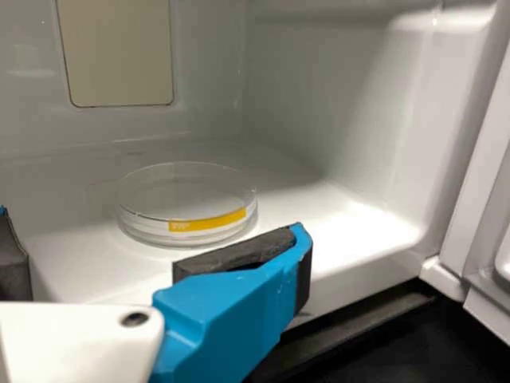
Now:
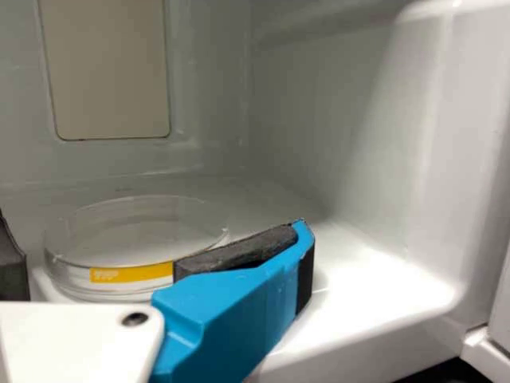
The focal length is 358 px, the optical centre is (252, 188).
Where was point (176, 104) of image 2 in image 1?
[179, 73]
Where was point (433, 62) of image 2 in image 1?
[415, 66]
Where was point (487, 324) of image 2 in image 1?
[439, 253]
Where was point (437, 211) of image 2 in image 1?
[410, 176]
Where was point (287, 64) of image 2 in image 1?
[285, 43]
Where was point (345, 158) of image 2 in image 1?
[338, 131]
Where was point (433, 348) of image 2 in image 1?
[403, 270]
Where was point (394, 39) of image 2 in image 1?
[386, 42]
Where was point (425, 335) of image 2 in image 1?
[398, 261]
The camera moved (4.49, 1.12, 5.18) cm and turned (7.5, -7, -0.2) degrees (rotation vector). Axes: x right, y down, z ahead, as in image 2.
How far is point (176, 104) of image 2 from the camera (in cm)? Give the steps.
Match in image 1: (179, 73)
Lens distortion: small
Without the rotation = (179, 73) rotated by (-7.5, 7, 0.2) degrees = (226, 124)
Shift in x = 226 - 176 = 50 px
Pixels from centre = 226 - 252 = -26 px
Depth = (focal length * move right - pixels from centre * move ahead) / shift = (358 * 4.49 - (-26) * 5.18) / 50 = (1607.42 - (-134.68)) / 50 = 1742.1 / 50 = 34.8 cm
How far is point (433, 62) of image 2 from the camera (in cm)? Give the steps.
Match in image 1: (415, 66)
Lens distortion: small
Without the rotation = (415, 66) rotated by (-7.5, 7, 0.2) degrees = (464, 111)
Shift in y = 111 - 62 = 49 px
Pixels from centre = 111 - 188 = -77 px
Depth = (focal length * move down - pixels from centre * move ahead) / shift = (358 * 1.12 - (-77) * 5.18) / 49 = (400.96 - (-398.86)) / 49 = 799.82 / 49 = 16.3 cm
